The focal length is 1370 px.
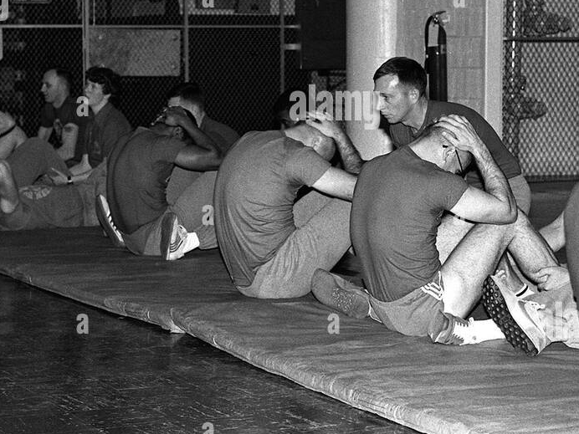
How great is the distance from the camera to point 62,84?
35.5ft

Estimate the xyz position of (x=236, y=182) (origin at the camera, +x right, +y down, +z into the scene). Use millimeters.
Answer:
(-267, -173, 6919)

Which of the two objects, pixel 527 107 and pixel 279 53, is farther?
pixel 279 53

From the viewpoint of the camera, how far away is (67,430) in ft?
16.6

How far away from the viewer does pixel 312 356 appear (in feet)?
18.9

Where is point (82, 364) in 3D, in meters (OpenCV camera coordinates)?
(-0.91, 0.65, 6.13)

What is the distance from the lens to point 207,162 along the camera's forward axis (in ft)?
28.3

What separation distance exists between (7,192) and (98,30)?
4585 mm

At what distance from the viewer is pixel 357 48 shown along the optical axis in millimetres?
11539

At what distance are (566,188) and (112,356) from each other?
7.36 meters

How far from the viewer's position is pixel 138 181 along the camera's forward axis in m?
8.69

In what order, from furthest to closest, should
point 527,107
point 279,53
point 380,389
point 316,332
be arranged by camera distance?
1. point 279,53
2. point 527,107
3. point 316,332
4. point 380,389

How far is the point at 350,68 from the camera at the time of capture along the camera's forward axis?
11.6 meters

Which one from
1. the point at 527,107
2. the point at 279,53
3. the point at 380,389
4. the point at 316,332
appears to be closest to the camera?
the point at 380,389

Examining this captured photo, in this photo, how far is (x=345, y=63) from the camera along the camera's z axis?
12.5m

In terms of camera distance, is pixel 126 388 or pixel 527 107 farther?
pixel 527 107

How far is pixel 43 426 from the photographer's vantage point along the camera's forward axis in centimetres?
510

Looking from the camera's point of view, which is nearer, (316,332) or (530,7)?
(316,332)

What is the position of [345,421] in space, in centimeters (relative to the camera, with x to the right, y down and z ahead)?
(21, 75, 508)

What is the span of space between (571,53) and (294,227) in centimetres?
670

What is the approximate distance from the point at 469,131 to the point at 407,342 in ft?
3.14

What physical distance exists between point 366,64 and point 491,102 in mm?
1252

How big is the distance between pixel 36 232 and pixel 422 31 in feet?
11.8
